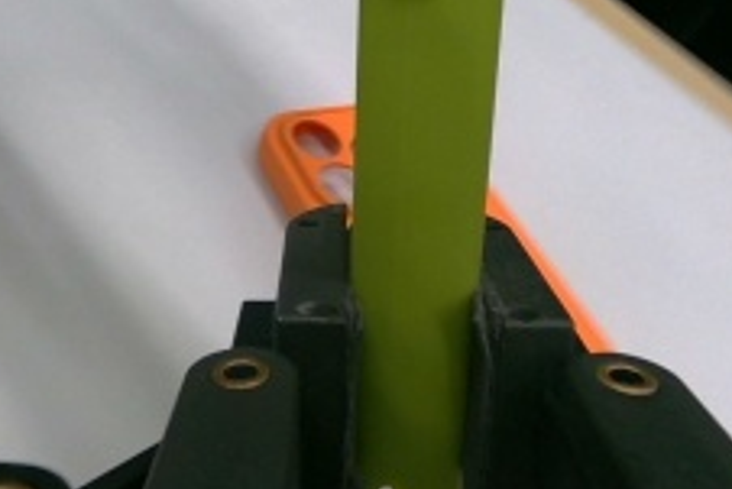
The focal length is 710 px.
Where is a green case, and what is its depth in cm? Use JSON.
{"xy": [432, 66], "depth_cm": 7.2}
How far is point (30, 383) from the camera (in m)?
0.162
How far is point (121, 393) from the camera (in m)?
0.167
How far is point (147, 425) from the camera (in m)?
0.165
